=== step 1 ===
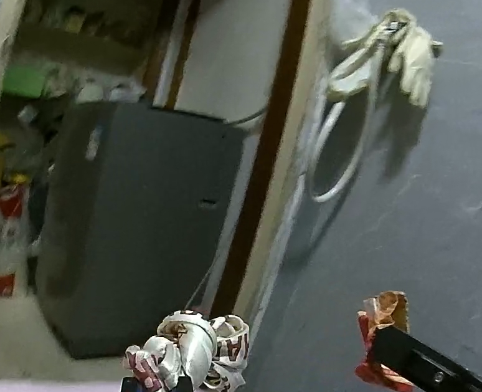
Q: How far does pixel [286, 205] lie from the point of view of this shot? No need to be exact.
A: 1.0 m.
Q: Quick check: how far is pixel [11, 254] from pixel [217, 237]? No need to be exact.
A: 0.9 m.
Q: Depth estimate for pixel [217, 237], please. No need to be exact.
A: 1.4 m.
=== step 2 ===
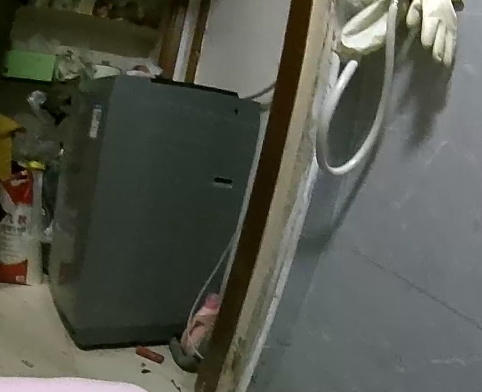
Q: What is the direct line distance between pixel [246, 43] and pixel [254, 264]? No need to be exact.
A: 0.9 m.
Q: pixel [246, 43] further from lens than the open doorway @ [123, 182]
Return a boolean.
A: True
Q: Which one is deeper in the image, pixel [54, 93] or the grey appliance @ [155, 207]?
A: Pixel [54, 93].
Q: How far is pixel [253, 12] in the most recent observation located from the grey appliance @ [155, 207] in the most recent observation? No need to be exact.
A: 0.9 m.
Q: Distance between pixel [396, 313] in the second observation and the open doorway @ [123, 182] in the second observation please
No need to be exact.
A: 0.8 m.
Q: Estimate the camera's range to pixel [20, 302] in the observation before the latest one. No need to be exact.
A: 1.3 m.
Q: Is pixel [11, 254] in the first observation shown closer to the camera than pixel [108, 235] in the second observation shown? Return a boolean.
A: False
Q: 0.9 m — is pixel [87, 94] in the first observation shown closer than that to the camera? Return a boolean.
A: False
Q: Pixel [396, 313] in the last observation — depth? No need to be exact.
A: 0.7 m.
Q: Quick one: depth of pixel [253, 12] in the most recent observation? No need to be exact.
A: 1.4 m.
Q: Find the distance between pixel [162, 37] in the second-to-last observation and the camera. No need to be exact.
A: 1.9 m.
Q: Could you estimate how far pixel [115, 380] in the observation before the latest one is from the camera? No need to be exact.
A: 1.1 m.
